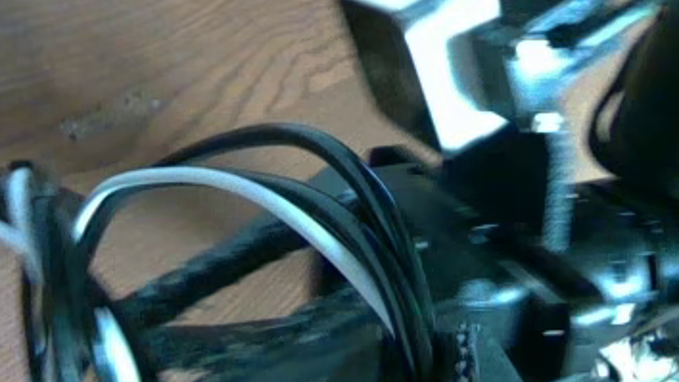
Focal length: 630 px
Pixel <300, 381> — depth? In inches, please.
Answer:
5.5
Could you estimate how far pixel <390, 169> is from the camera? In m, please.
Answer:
0.200
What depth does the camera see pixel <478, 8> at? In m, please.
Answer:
0.134
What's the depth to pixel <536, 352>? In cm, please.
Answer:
14.7
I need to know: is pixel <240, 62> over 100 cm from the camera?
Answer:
no
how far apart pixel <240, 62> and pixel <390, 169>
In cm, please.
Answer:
40.3
